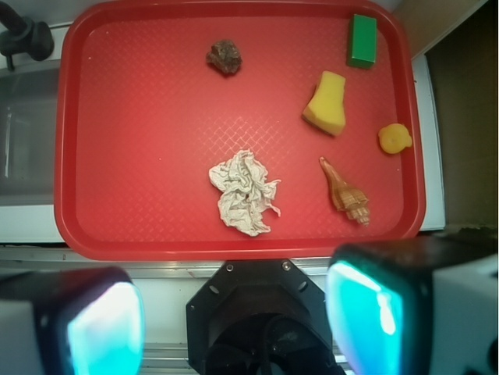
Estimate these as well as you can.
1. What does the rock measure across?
0.041 m
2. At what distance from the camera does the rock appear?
0.289 m
